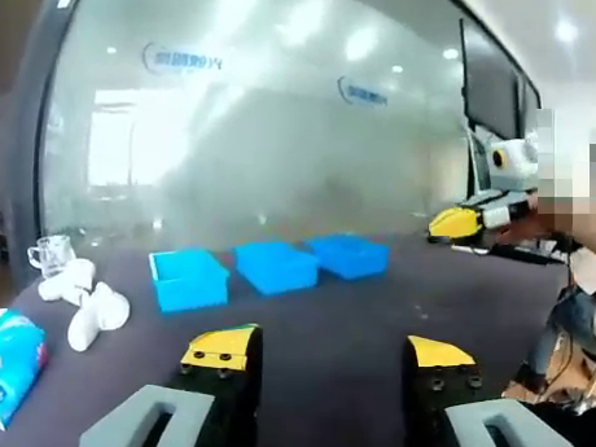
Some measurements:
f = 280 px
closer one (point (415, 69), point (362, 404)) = Point (362, 404).
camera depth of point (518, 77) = 88.1 centimetres.
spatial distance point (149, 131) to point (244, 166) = 29.0 centimetres.
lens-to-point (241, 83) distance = 71.1 centimetres.
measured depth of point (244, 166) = 76.2 centimetres.
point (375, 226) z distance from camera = 104.3 centimetres.
